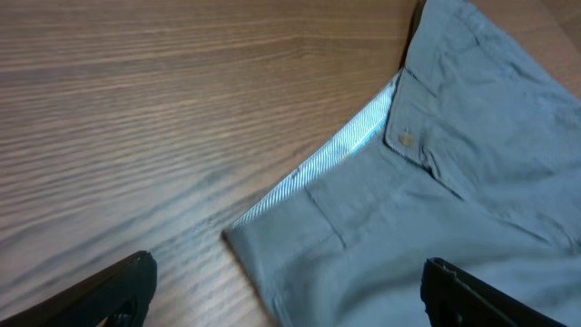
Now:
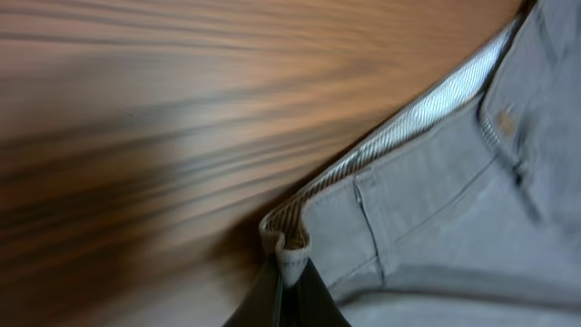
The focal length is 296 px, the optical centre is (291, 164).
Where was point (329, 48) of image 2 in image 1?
[207, 166]
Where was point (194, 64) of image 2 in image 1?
[110, 209]
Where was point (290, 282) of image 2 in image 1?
on the gripper
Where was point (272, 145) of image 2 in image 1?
[176, 244]
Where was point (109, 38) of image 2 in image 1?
[51, 211]
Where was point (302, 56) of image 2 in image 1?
[188, 178]
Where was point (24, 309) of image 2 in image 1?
out of view
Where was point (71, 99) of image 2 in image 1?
[29, 256]
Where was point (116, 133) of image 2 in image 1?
[61, 268]
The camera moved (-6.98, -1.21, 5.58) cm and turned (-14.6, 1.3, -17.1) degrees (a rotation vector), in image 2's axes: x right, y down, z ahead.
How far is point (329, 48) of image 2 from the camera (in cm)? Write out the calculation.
Match in image 1: (207, 166)
Lens distortion: small
With the camera's turn undone = (207, 166) rotated by (14.6, -1.3, 17.1) degrees = (211, 62)
Disparity in x = 211 − 329 = -118 px
Pixels from centre = 211 − 291 = -80 px
Depth = (focal length × move right − pixels from centre × move ahead) ÷ disparity = (296 × (-6.98) − (-80) × 5.58) ÷ (-118) = (-2066.08 − (-446.4)) ÷ (-118) = -1619.68 ÷ (-118) = 13.7 cm
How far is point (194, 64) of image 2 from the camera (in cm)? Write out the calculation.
Match in image 1: (110, 209)
Lens distortion: small
With the camera's turn undone = (110, 209) rotated by (14.6, -1.3, 17.1) degrees = (103, 76)
Disparity in x = 103 − 194 = -91 px
Pixels from centre = 103 − 291 = -188 px
Depth = (focal length × move right − pixels from centre × move ahead) ÷ disparity = (296 × (-6.98) − (-188) × 5.58) ÷ (-91) = (-2066.08 − (-1049.04)) ÷ (-91) = -1017.04 ÷ (-91) = 11.2 cm
